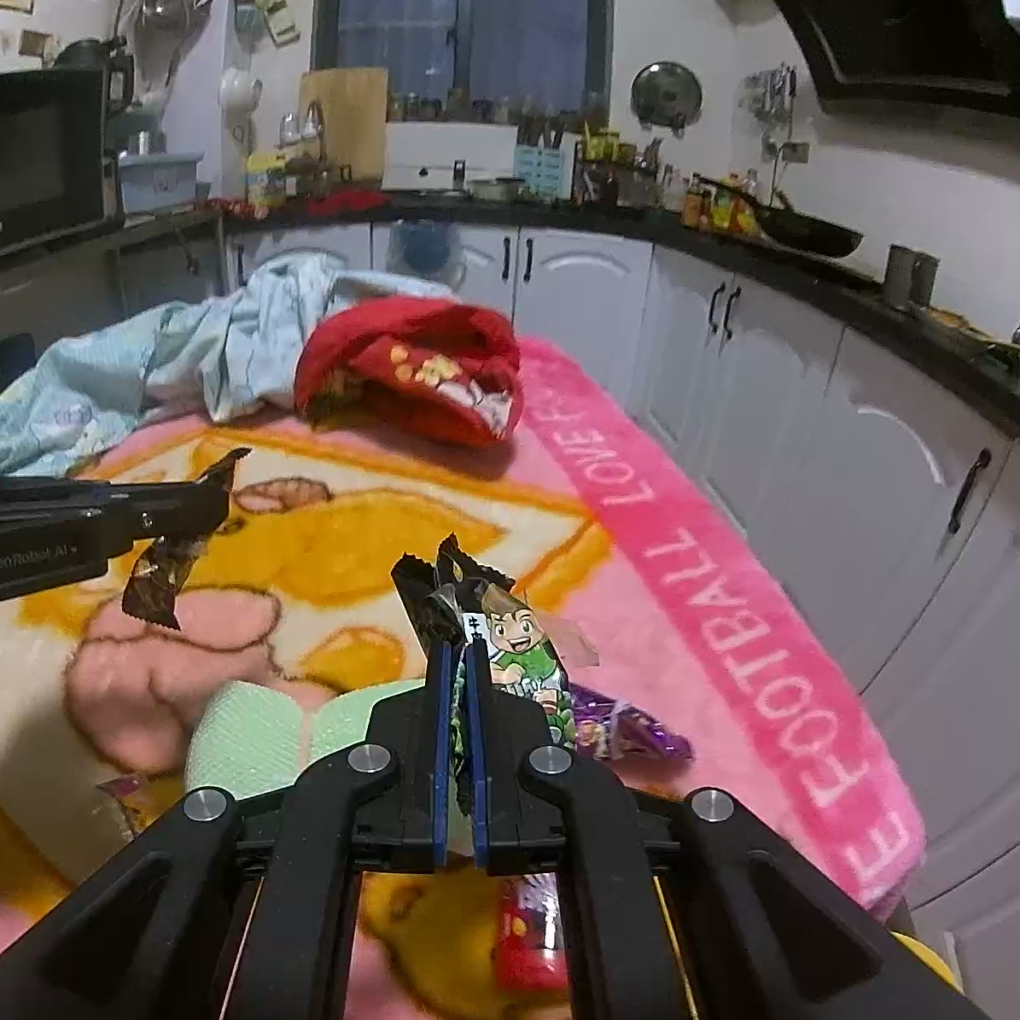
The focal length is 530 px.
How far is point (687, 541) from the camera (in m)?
0.378
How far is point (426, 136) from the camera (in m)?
1.536
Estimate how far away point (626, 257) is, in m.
1.344
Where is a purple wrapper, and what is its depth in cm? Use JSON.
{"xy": [610, 730], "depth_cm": 23.4}
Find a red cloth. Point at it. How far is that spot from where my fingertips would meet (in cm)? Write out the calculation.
Where the fingertips would meet: at (460, 669), depth ≈ 12.9 cm
Red cloth: at (434, 367), depth ≈ 41.8 cm
Forward = object depth - fingertip depth = 41.8 - 12.9 = 28.9 cm
Right of the fingertips ≈ -1.9 cm
Down from the fingertips ≈ -16.6 cm
Total distance = √(forward² + right² + down²) = √(28.9² + (-1.9)² + (-16.6)²) = 33.4 cm
